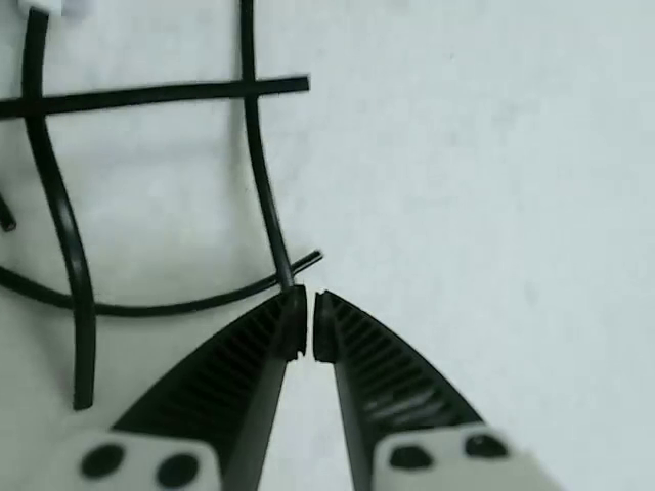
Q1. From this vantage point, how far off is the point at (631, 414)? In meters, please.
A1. Approximately 0.180 meters.

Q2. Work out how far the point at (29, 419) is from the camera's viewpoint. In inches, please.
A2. Approximately 5.2 inches.

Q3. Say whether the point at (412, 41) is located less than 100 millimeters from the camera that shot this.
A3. No.

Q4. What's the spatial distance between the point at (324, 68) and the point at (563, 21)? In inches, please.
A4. Approximately 5.1 inches.

